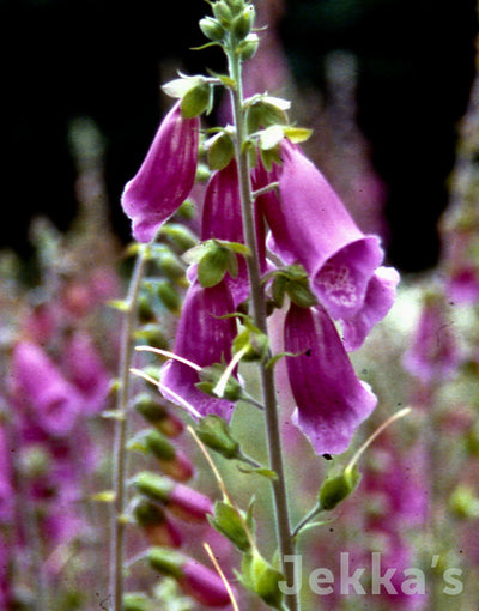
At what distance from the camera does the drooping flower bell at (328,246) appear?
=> 300 mm
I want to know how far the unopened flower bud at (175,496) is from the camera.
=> 400 mm
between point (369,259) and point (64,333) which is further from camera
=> point (64,333)
